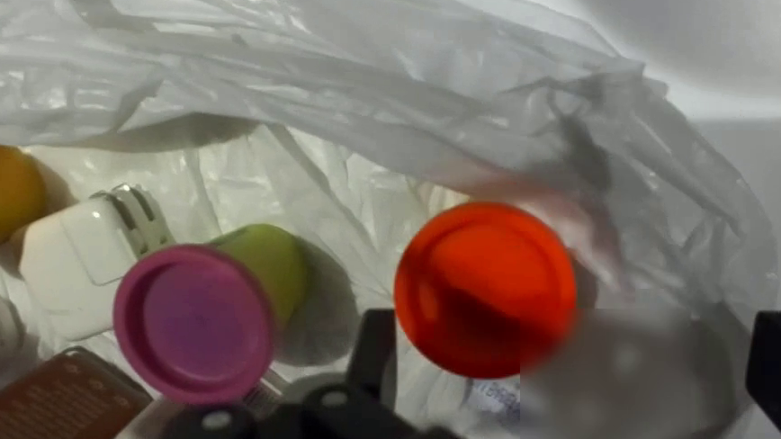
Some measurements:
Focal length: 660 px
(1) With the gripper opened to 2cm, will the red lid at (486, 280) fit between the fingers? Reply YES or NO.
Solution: NO.
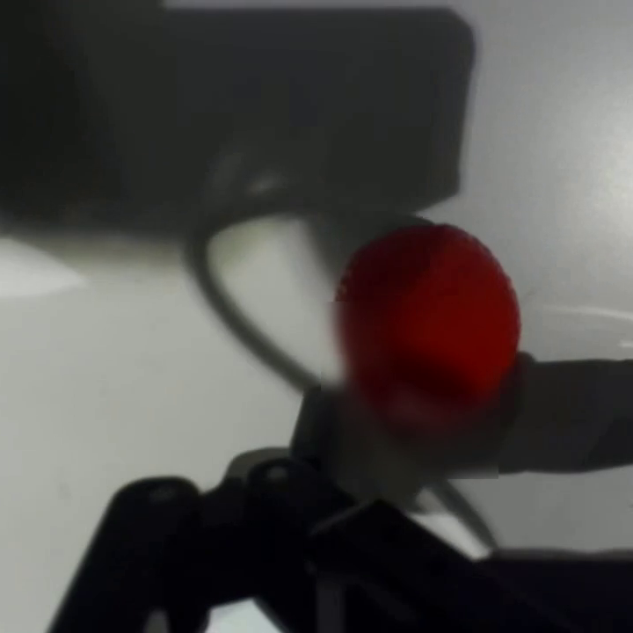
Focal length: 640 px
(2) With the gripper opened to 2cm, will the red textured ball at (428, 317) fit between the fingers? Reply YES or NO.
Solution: NO.
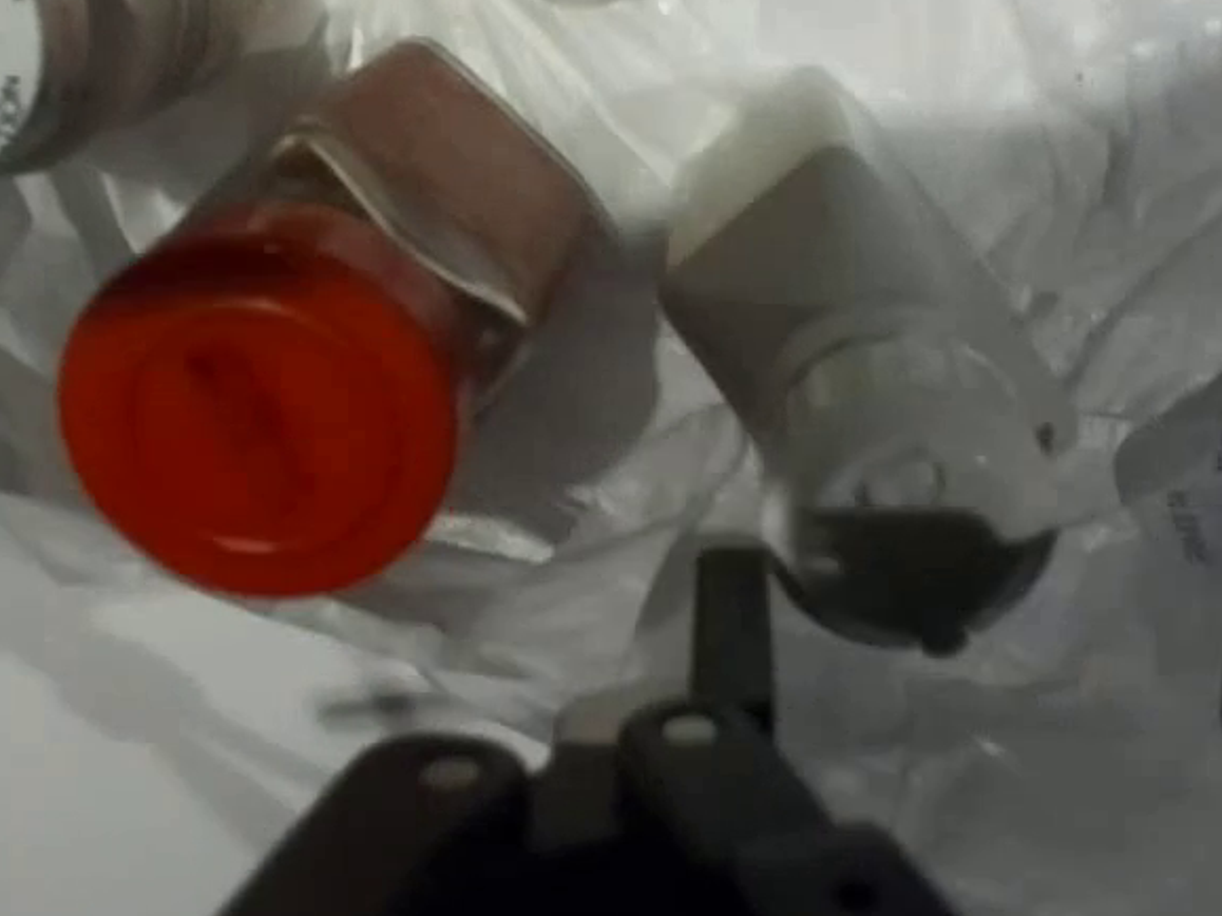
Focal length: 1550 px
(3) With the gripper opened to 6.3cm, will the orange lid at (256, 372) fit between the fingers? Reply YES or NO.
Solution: YES.
